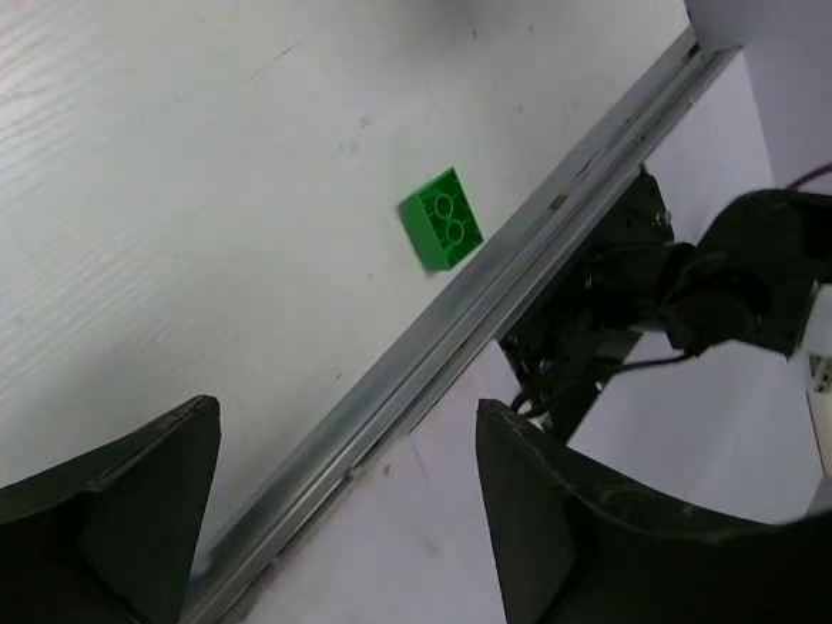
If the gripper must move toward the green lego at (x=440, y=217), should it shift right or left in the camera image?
Right.
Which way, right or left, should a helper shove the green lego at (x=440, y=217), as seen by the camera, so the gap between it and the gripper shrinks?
Left.
